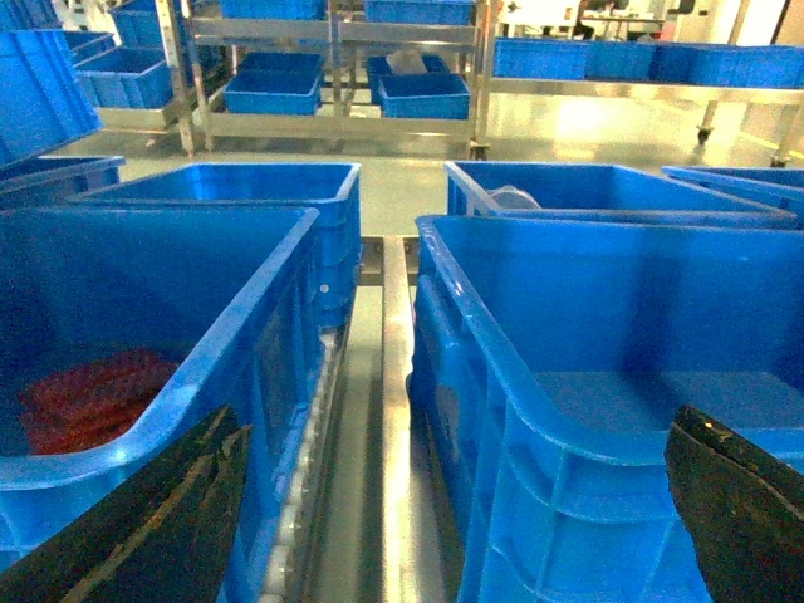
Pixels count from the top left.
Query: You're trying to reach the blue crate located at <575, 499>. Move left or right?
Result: right
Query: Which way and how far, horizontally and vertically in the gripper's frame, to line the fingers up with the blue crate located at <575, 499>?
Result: right 4.5 cm and down 6.8 cm
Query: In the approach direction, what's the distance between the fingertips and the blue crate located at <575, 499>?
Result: about 3.7 cm
